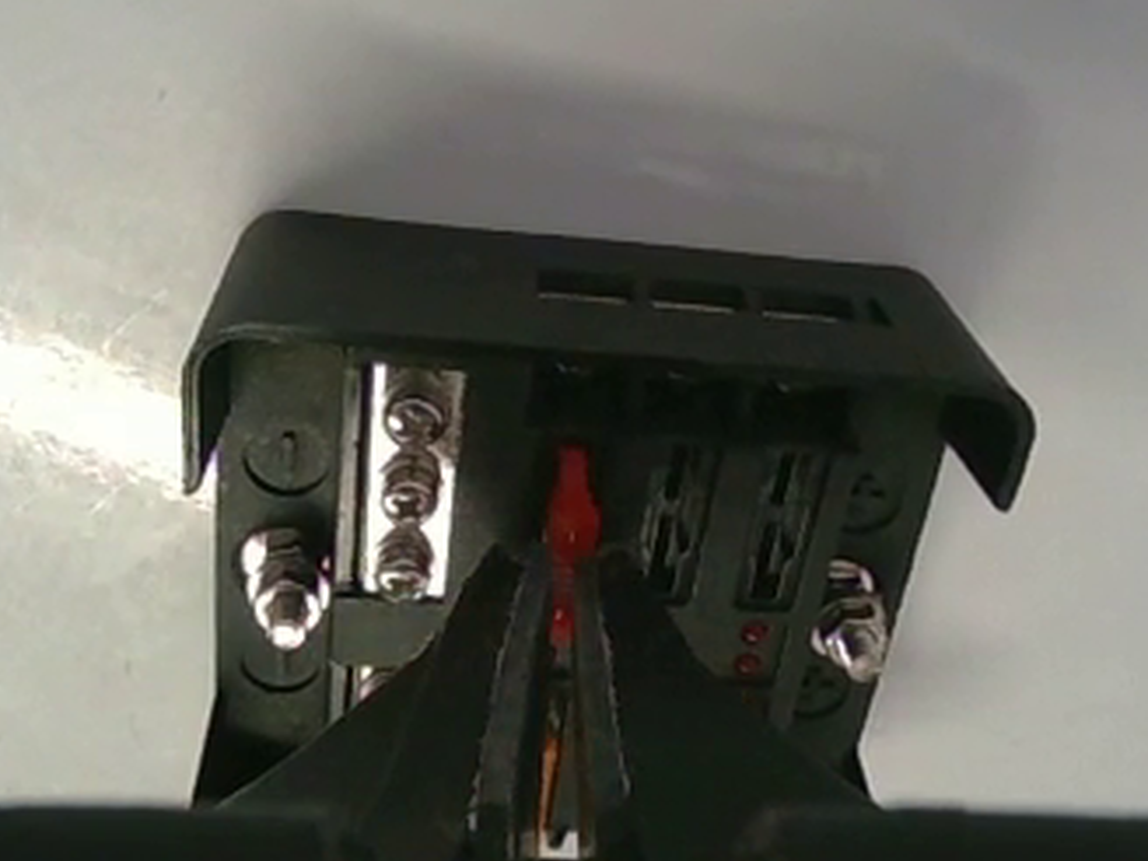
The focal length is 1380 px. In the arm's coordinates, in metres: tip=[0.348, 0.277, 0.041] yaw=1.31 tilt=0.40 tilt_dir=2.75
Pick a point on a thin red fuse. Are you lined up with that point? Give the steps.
Thin red fuse: pixel (568, 512)
Going straight down, the gripper lands at: (526, 437)
Offset right in the picture ≈ 0.005 m
Offset up in the picture ≈ 0.006 m, ignoring height (the point only appears below the landing spot because of the viewpoint)
Picture right, in the arm's axes = (cos(yaw), sin(yaw)) = (cos(1.31), sin(1.31)) = (0.258, 0.966)
Picture up, in the arm's axes = (-sin(yaw), cos(yaw)) = (-0.966, 0.258)
Move = offset right × picture right + offset up × picture up = 0.005 × (0.258, 0.966) + 0.006 × (-0.966, 0.258) = (-0.005, 0.006) m
New position = tip + move = (0.348, 0.277) + (-0.005, 0.006) = (0.343, 0.283) m
Distance to move = √((-0.005)² + 0.006²) = 0.008 m
Lined up (within 0.02 m)? 0.008 < 0.02, so yes
